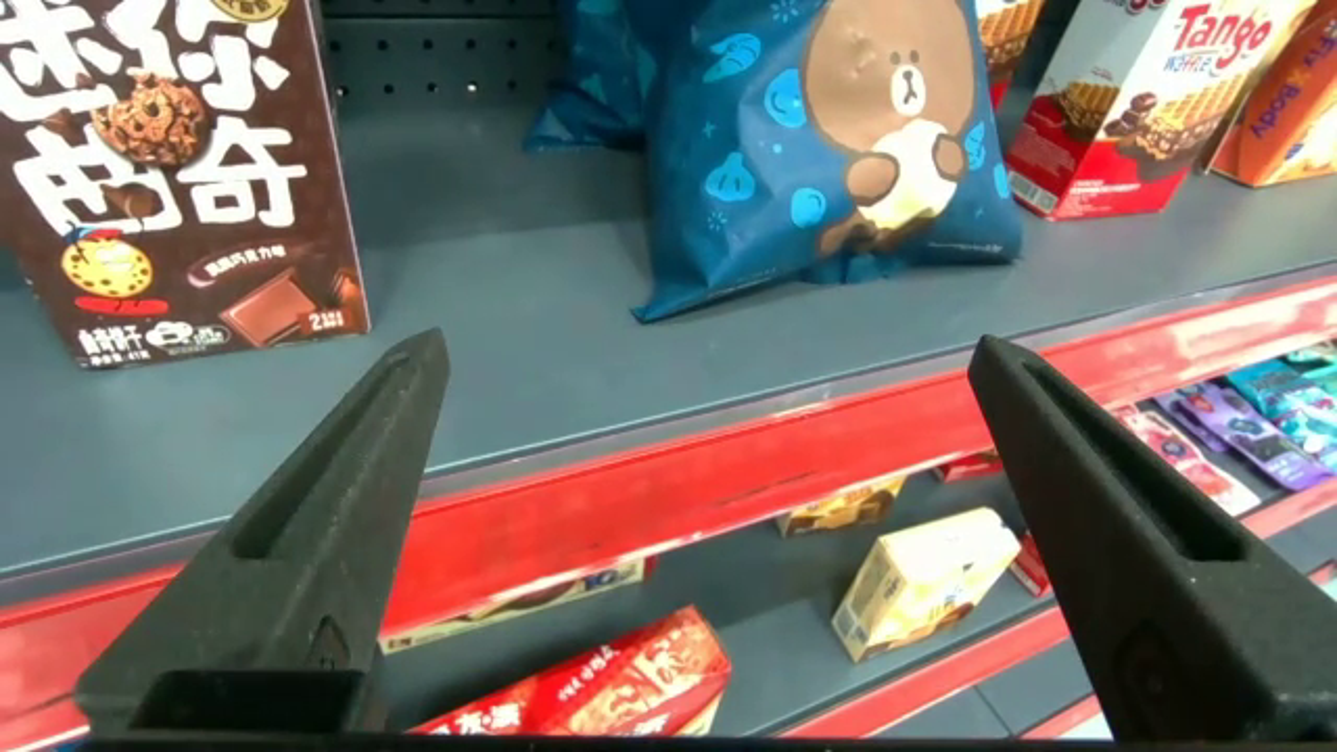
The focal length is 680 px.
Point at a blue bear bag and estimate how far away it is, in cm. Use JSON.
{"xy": [828, 174], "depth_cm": 26.1}
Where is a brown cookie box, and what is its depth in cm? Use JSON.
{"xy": [178, 230], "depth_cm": 20.3}
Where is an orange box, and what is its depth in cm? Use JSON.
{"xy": [1279, 147], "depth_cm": 43.8}
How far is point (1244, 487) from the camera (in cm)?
69.6
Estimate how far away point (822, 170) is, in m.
0.260
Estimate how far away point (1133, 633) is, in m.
0.079
